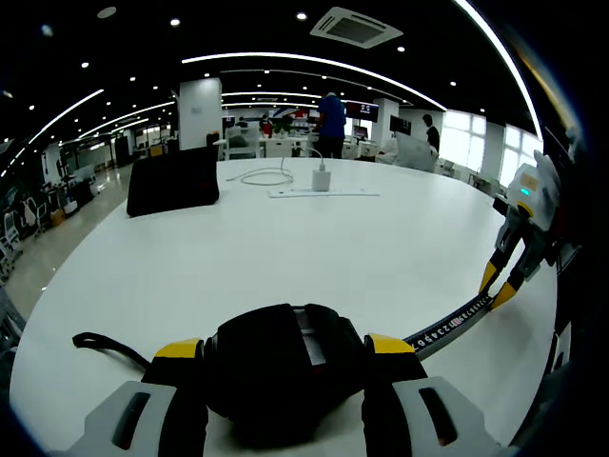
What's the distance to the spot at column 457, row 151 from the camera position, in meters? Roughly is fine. Around 3.98 m
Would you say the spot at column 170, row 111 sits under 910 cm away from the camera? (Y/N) Y
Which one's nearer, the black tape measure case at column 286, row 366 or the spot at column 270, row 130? The black tape measure case at column 286, row 366
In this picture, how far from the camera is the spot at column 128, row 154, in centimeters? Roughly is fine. Around 430 cm
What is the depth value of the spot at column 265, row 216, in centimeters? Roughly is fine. Around 36 cm
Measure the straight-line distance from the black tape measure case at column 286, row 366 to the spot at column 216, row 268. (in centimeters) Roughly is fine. Around 19 cm
